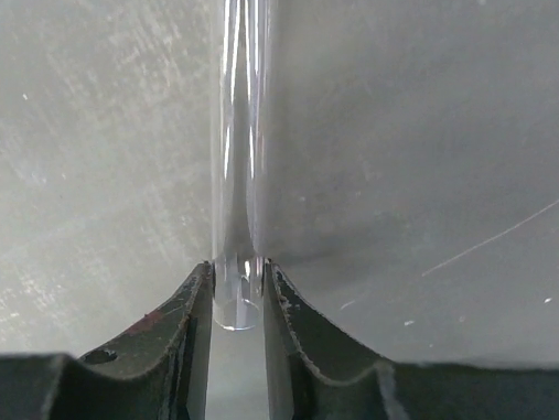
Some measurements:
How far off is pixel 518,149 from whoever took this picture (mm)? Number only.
136
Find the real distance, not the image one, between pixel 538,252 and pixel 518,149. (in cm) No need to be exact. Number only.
4
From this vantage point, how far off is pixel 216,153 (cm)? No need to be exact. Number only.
14
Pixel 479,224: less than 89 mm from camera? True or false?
False
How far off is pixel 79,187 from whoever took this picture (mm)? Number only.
147
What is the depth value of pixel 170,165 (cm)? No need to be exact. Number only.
14
